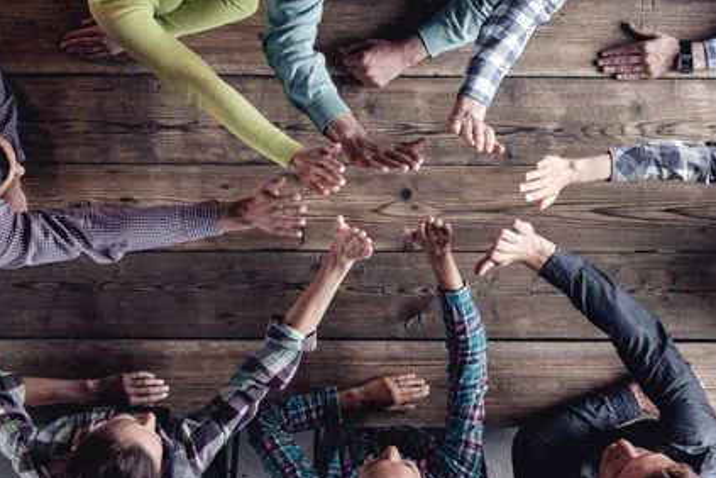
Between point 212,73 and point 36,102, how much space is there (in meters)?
0.64

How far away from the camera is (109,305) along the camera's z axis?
2435mm

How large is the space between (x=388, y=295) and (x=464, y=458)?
1.65 feet

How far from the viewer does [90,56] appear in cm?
239

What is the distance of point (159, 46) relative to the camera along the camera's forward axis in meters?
2.10

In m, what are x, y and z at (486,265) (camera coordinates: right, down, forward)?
(0.34, 0.07, 2.17)

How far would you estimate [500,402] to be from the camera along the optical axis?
241 centimetres

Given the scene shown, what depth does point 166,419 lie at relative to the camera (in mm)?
2418

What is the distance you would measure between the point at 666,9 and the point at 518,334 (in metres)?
1.05

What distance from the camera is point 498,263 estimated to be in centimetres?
216

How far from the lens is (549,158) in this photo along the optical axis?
2.20m

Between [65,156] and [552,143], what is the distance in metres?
1.43

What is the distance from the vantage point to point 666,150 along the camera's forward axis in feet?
7.26

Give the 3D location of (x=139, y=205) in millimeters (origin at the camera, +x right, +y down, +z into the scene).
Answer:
(-639, -98, 2418)

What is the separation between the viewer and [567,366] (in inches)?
94.5

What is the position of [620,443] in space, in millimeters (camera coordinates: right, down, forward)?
(715, 555, 2236)

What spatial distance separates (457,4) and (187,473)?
148 centimetres

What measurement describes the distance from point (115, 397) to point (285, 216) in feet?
2.36
